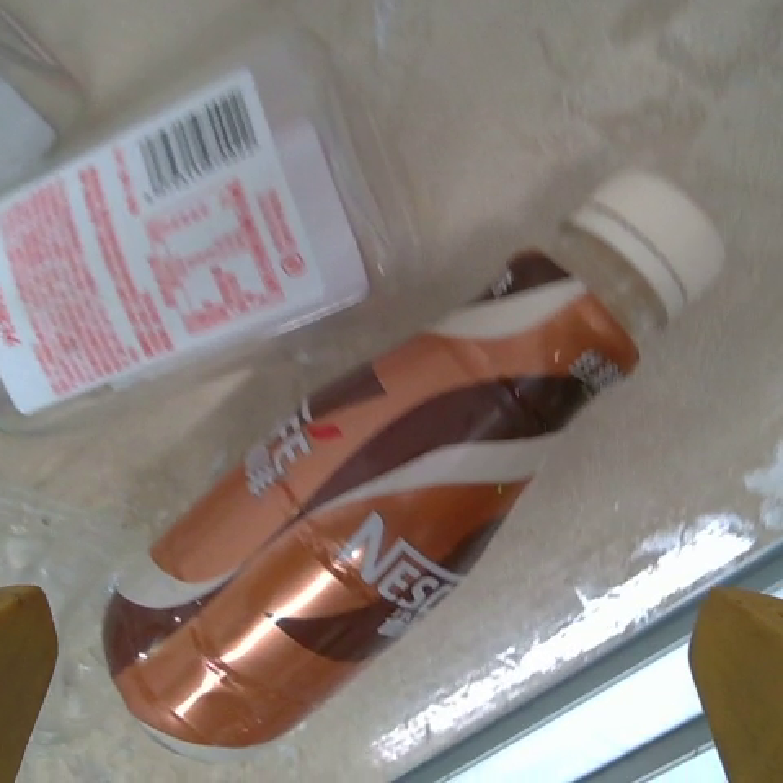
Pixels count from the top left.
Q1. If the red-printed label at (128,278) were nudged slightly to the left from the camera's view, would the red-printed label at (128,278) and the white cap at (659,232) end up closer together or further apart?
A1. Further apart

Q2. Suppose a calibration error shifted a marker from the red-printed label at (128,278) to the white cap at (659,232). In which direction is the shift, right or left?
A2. Right

